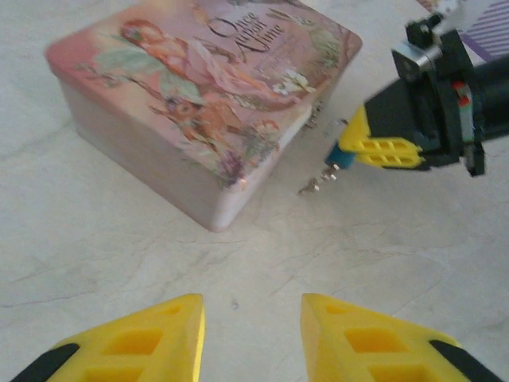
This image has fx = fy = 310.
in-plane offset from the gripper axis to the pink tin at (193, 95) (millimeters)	left 42, then up 36
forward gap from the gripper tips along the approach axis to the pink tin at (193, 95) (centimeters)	16.9
